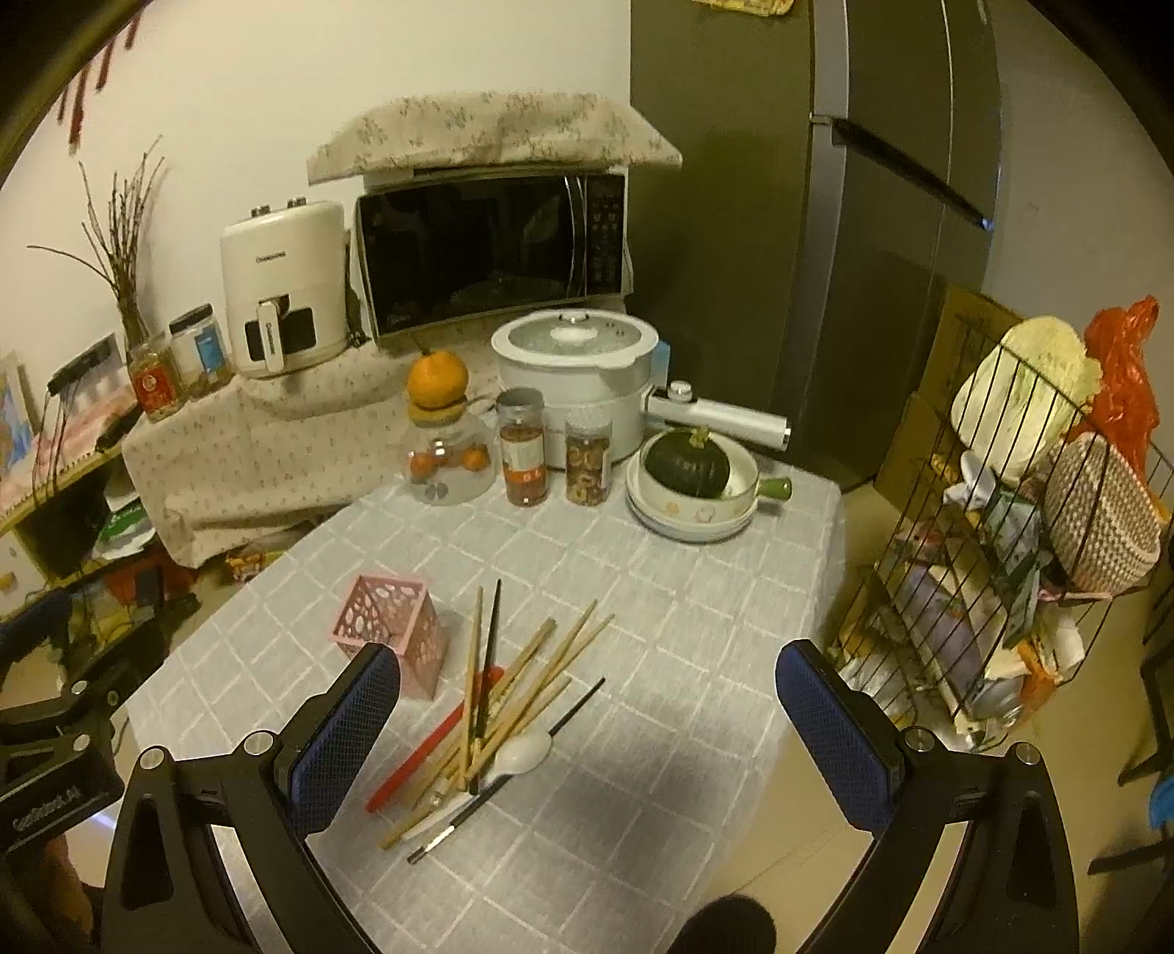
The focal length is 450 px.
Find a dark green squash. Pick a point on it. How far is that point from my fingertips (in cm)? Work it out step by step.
Where the fingertips would meet: at (593, 640), depth ≈ 12.9 cm
Dark green squash: at (687, 463), depth ≈ 50.7 cm
Ahead = object depth - fingertip depth = 50.7 - 12.9 = 37.8 cm
Right of the fingertips ≈ 11.1 cm
Down from the fingertips ≈ -9.6 cm
Distance = √(ahead² + right² + down²) = √(37.8² + 11.1² + (-9.6)²) = 40.5 cm
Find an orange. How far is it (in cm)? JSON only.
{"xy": [438, 376], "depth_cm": 51.6}
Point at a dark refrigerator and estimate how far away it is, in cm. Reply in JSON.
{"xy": [808, 220], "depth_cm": 53.6}
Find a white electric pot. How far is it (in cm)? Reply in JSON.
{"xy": [580, 373], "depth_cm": 53.9}
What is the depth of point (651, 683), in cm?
40.9
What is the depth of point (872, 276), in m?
0.588
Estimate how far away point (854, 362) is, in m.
0.705
